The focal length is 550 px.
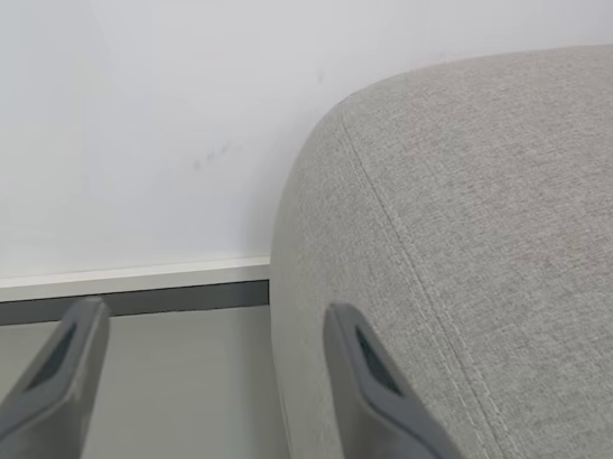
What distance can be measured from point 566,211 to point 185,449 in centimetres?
41.3

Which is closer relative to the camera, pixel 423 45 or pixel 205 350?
pixel 423 45

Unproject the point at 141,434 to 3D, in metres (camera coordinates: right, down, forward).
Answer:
(-0.164, 0.206, 0.511)

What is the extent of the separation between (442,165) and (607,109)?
84 millimetres

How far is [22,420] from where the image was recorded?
0.226ft

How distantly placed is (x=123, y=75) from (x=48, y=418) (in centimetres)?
45.7

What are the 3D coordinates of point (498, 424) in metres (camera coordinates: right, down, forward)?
(0.061, 0.062, 0.176)

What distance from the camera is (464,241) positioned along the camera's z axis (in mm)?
234

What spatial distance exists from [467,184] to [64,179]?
412 mm

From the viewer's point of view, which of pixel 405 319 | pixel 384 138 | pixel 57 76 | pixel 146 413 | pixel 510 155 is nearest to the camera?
pixel 405 319

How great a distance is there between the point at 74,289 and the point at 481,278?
0.501 metres

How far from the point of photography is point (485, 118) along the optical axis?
0.970 feet

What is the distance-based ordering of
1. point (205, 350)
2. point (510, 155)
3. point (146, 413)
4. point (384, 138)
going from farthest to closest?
point (205, 350) → point (146, 413) → point (384, 138) → point (510, 155)

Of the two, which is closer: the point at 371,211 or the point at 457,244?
the point at 457,244

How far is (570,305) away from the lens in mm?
197

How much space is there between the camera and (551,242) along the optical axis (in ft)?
0.720

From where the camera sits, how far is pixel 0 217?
0.534m

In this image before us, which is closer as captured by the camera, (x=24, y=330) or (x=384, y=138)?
(x=384, y=138)

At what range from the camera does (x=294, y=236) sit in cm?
34.3

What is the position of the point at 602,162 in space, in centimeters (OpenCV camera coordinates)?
(12.4, -2.7, 25.0)

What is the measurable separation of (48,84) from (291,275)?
0.995 feet

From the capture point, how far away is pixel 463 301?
0.703 feet

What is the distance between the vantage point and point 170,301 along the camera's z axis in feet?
2.084
